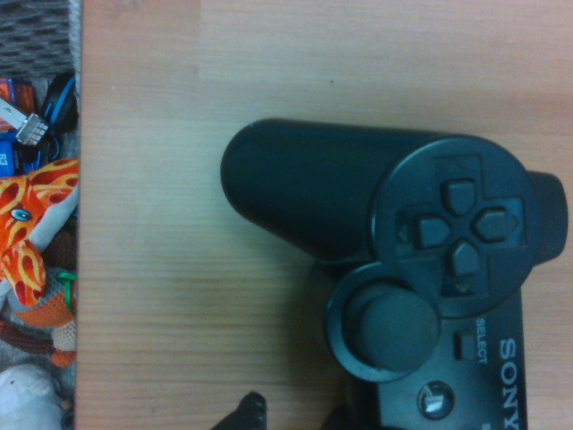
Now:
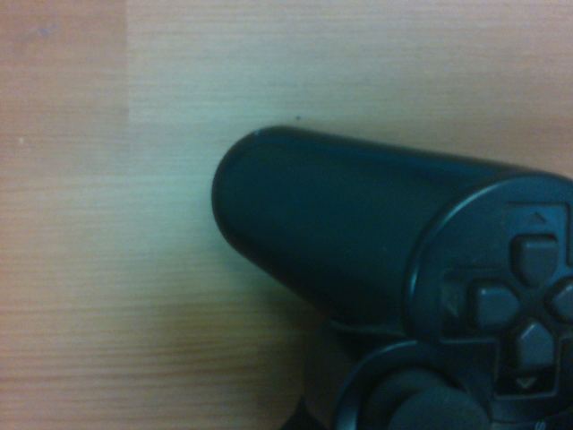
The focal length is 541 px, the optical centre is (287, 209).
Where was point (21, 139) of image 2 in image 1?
[113, 87]
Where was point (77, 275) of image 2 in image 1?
[151, 197]
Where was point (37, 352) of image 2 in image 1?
[116, 257]
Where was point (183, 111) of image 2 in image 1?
[241, 72]
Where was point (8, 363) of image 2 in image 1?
[92, 264]
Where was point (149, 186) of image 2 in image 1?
[212, 130]
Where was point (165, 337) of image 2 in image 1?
[218, 249]
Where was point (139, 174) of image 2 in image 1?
[204, 120]
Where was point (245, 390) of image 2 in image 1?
[279, 294]
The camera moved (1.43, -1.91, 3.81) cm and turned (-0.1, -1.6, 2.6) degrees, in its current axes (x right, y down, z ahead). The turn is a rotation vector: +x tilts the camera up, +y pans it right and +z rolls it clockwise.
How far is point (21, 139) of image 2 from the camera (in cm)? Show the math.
Match in image 1: (113, 87)
Lens distortion: small
Corrected for the turn = (113, 87) rotated by (0.1, 1.6, -2.6) degrees = (124, 95)
Shift in x = 124 - 21 = 103 px
Pixels from centre = 124 - 287 = -163 px
Depth = (focal length * move right - pixels from centre * move ahead) / shift = (541 * 1.43 - (-163) * 3.81) / 103 = (773.63 - (-621.03)) / 103 = 1394.66 / 103 = 13.5 cm
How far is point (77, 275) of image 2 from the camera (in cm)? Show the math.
Match in image 1: (151, 197)
Lens distortion: small
Corrected for the turn = (151, 197) rotated by (0.1, 1.6, -2.6) degrees = (167, 202)
Shift in x = 167 - 77 = 90 px
Pixels from centre = 167 - 287 = -120 px
Depth = (focal length * move right - pixels from centre * move ahead) / shift = (541 * 1.43 - (-120) * 3.81) / 90 = (773.63 - (-457.2)) / 90 = 1230.83 / 90 = 13.7 cm
